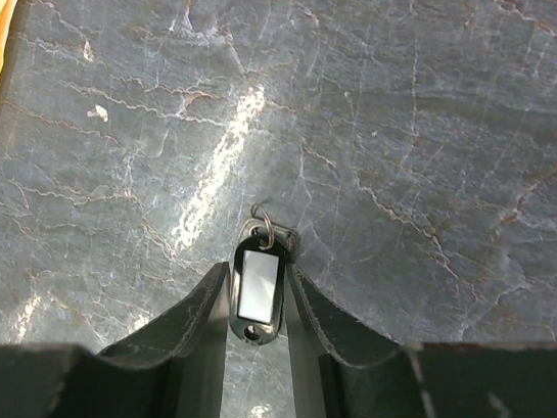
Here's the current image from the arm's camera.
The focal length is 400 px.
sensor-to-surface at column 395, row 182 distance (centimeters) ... 14.1
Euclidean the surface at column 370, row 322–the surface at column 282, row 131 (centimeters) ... 8.0
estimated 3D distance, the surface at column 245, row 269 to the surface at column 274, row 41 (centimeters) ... 8.7
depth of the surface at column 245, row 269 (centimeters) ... 16.0
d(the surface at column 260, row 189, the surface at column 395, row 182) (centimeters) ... 5.0
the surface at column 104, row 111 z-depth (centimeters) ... 17.0
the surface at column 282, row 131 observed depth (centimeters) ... 14.9
